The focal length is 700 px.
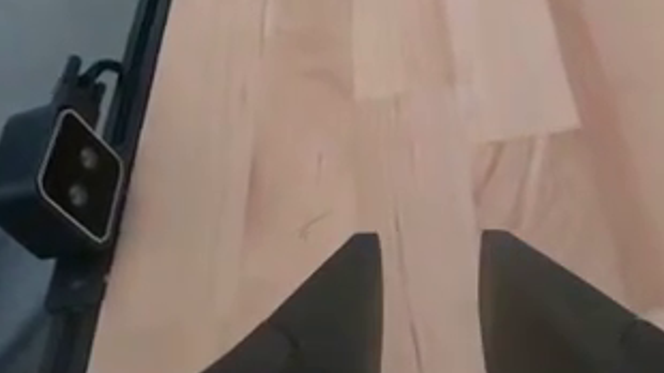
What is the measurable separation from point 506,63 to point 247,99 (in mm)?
120

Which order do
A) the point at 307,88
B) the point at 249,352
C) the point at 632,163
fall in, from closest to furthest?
the point at 249,352 → the point at 632,163 → the point at 307,88

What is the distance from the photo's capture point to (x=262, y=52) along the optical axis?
1.122 ft

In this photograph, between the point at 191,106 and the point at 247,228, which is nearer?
the point at 247,228

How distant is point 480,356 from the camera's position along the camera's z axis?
0.231 m

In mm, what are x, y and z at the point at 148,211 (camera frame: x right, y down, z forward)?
(-78, 10, 304)

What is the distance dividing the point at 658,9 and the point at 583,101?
6.1 cm

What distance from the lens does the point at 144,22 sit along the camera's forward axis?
38.1 centimetres

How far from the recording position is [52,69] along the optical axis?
1.707 metres

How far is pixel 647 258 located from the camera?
9.19 inches

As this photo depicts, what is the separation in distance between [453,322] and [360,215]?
2.26 inches

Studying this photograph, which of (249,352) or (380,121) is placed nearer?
(249,352)

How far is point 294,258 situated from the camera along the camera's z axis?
271 mm

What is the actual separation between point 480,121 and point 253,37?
0.130 meters

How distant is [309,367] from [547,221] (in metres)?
0.203

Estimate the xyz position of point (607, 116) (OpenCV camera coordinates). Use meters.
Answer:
(0.109, -0.028, 0.269)

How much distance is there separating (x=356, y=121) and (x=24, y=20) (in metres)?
1.814

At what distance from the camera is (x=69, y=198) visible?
270 mm

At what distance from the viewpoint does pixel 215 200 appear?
0.297 m

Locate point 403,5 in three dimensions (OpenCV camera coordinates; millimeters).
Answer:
(35, -89, 335)

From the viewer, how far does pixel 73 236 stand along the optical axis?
272 mm

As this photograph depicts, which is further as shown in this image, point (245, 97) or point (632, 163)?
point (245, 97)

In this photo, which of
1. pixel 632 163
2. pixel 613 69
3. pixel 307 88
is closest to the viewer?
pixel 632 163
